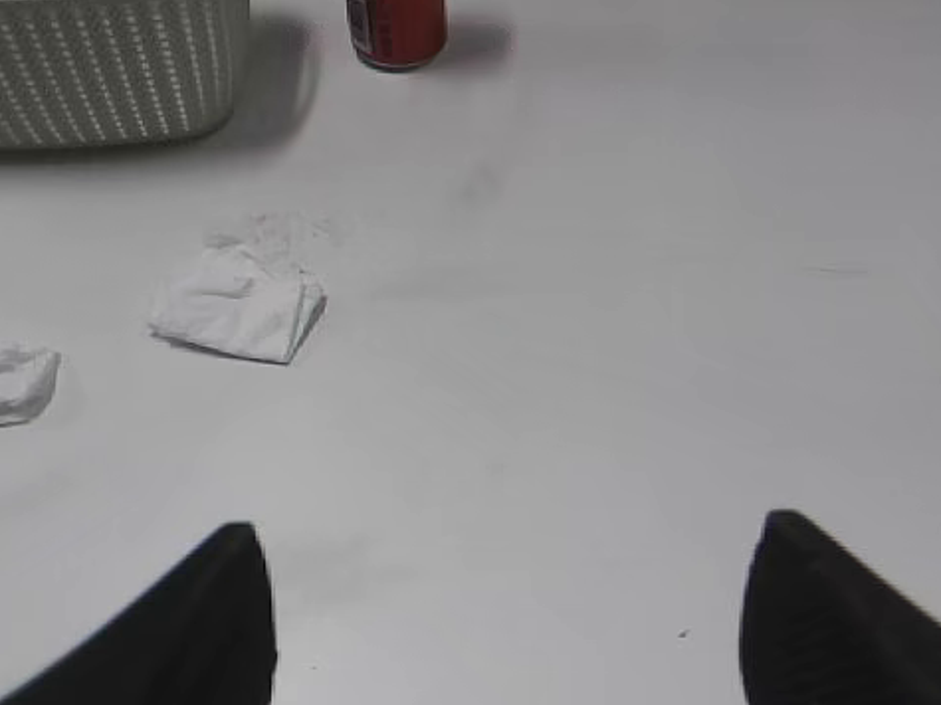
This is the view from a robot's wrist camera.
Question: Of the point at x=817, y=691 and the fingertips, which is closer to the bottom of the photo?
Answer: the point at x=817, y=691

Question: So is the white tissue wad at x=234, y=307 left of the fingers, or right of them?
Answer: left

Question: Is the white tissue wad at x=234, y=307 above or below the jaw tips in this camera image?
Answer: above

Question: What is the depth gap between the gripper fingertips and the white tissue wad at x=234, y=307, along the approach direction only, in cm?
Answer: 30.5 cm

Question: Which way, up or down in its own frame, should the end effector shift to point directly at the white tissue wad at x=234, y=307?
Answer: down

